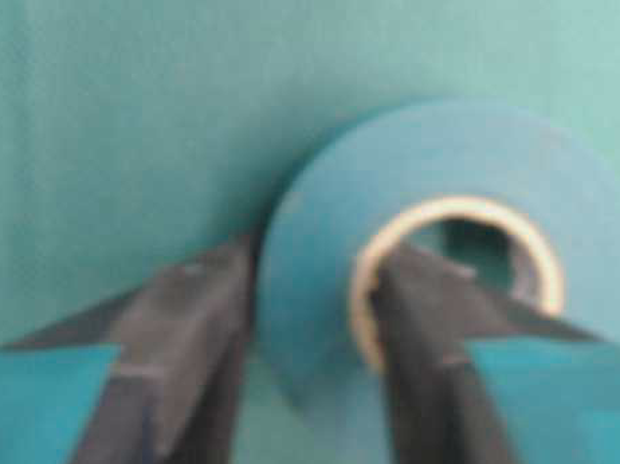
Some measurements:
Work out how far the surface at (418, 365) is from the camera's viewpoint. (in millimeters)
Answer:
approximately 104 mm
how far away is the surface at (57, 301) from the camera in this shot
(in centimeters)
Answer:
approximately 16 cm
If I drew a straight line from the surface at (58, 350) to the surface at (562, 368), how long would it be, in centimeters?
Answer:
approximately 6 cm
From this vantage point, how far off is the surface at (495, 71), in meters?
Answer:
approximately 0.16 m
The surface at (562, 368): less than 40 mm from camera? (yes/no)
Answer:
no
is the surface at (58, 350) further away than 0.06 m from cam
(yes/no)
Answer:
yes
